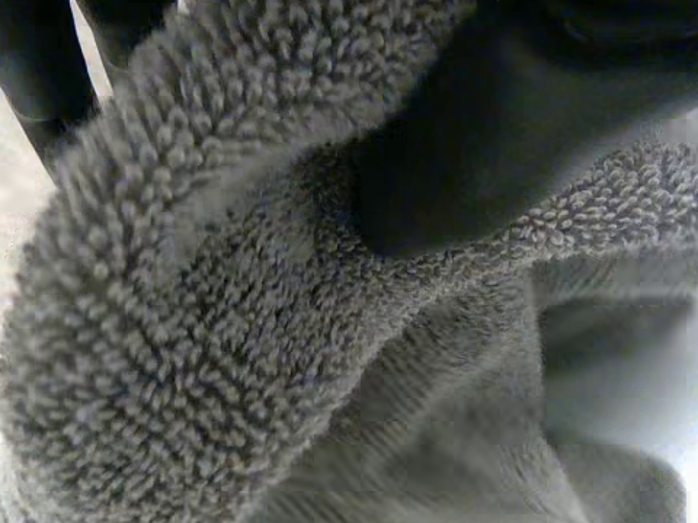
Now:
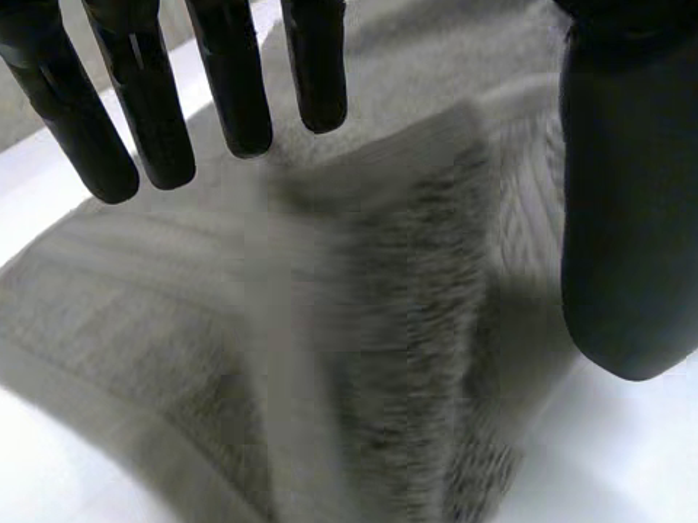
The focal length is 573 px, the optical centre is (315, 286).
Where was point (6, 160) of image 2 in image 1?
out of view
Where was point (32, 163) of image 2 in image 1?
out of view
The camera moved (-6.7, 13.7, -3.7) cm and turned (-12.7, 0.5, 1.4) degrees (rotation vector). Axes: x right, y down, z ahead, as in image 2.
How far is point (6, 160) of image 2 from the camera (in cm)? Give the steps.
In image 1: out of view, so can't triangulate
Depth ~ 58.5 cm
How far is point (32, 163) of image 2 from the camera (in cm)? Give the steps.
In image 1: out of view, so can't triangulate
Depth ~ 53.9 cm
